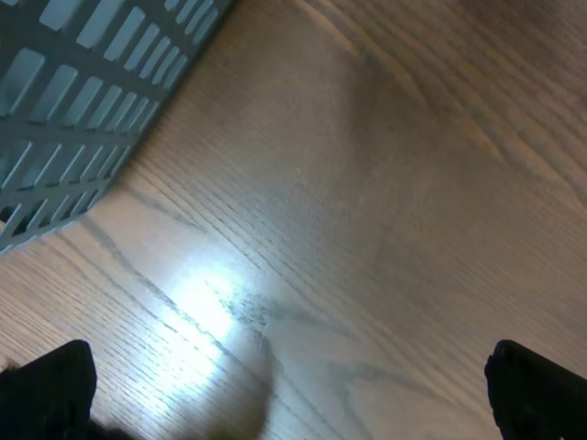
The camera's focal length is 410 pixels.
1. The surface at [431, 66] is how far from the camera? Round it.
12 inches
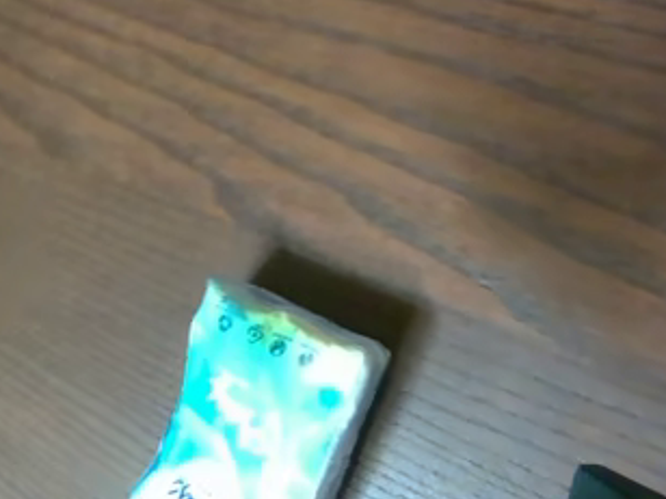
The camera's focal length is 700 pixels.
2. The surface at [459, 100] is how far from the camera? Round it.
8 inches
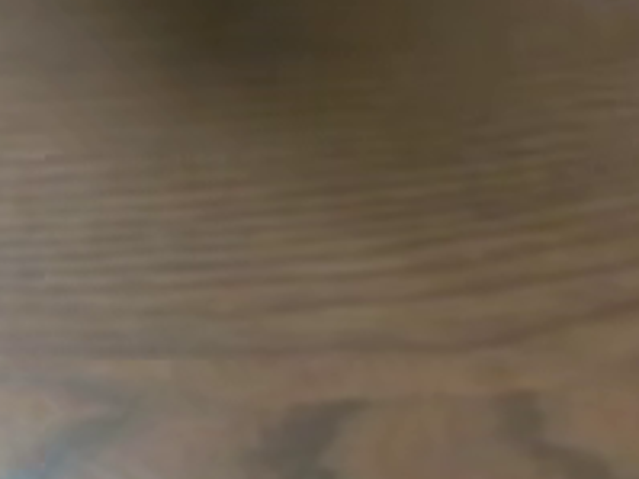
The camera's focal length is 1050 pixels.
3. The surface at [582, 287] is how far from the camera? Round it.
15 inches
